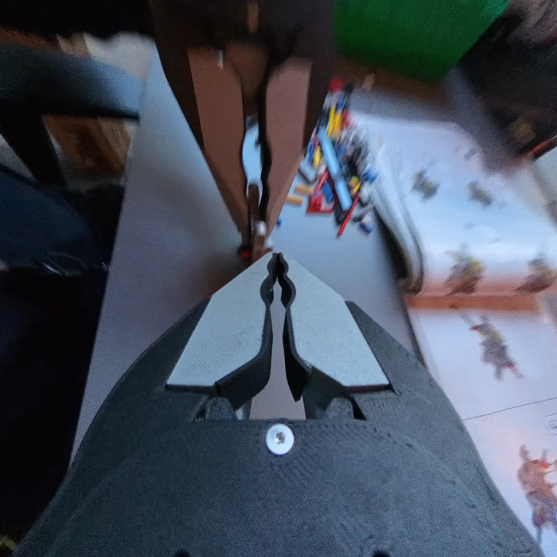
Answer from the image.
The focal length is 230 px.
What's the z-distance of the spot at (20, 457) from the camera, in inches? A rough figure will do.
Its depth is about 8in.
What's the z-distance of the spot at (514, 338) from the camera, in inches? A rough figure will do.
Its depth is about 10in.
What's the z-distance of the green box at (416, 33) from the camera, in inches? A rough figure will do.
Its depth is about 13in.
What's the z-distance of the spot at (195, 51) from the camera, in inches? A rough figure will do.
Its depth is about 5in.
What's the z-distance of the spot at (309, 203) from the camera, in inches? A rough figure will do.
Its depth is about 11in.
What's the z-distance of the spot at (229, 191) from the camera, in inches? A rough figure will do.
Its depth is about 6in.
